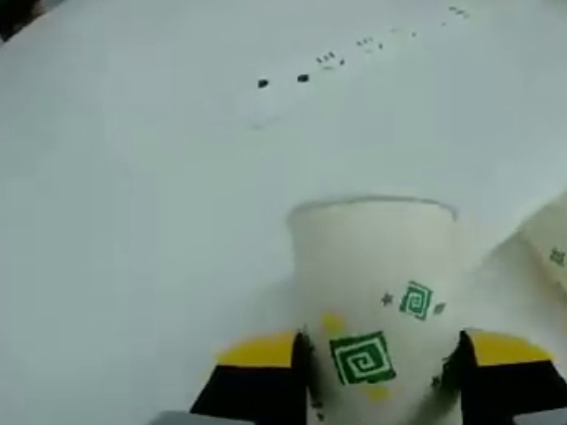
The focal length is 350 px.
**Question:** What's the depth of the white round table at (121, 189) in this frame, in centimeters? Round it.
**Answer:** Roughly 26 centimeters.

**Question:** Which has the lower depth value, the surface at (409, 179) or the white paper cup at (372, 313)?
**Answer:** The white paper cup at (372, 313) sits closer.

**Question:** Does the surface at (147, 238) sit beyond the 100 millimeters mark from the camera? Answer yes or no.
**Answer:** Yes.

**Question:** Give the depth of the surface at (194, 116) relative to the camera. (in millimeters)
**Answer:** Looks like 279 millimeters.

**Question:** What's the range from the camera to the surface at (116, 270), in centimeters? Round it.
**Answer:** Somewhere near 22 centimeters.

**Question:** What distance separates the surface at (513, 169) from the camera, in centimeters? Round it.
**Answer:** The camera is 20 centimeters from the surface at (513, 169).

